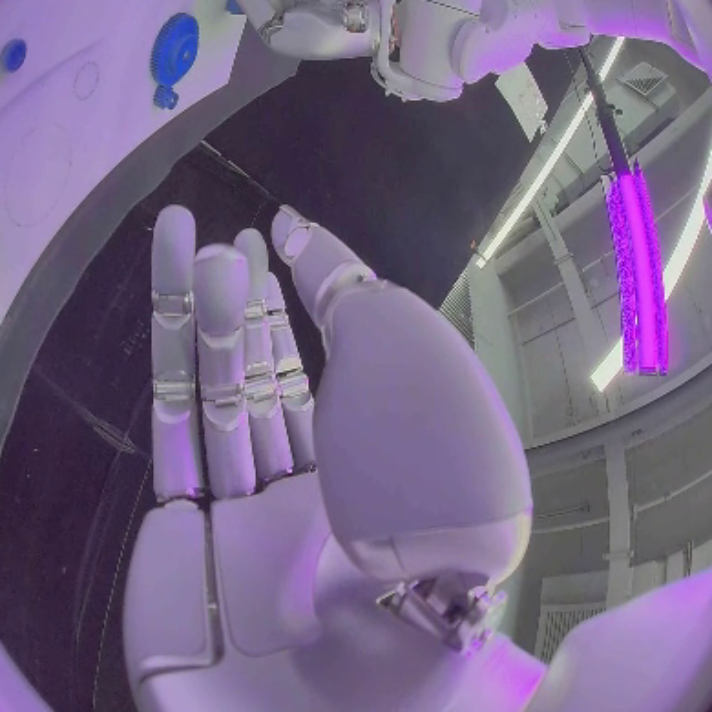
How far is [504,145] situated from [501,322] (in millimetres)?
1695

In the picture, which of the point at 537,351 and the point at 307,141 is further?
the point at 537,351

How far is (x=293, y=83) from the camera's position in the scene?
0.622 meters

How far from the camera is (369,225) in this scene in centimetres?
96.3

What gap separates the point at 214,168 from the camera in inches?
25.20

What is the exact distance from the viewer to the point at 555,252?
1.889m

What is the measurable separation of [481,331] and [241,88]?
205.5 centimetres

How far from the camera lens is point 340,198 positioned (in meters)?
0.886

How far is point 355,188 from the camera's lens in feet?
2.880

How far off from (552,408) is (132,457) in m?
2.919

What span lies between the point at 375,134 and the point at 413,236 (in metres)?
0.390

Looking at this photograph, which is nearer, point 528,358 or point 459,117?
point 459,117

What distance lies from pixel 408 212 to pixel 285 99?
2.005 ft

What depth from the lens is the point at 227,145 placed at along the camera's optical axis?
687 mm

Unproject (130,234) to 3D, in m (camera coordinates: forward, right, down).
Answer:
(0.497, -0.671, -0.274)

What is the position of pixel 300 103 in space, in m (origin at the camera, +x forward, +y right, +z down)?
(0.669, -0.190, -0.718)

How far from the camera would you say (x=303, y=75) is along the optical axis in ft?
2.012

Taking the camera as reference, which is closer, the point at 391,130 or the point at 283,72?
the point at 283,72

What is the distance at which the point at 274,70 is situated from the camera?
1.232 feet

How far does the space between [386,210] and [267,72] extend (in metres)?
0.670

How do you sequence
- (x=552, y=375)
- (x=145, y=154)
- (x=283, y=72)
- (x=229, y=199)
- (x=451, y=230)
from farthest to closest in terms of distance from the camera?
(x=552, y=375) > (x=451, y=230) > (x=229, y=199) > (x=283, y=72) > (x=145, y=154)

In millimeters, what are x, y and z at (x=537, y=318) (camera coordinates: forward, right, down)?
(2355, 2066, -288)

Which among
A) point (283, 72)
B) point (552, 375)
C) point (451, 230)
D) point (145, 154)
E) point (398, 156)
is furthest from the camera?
point (552, 375)
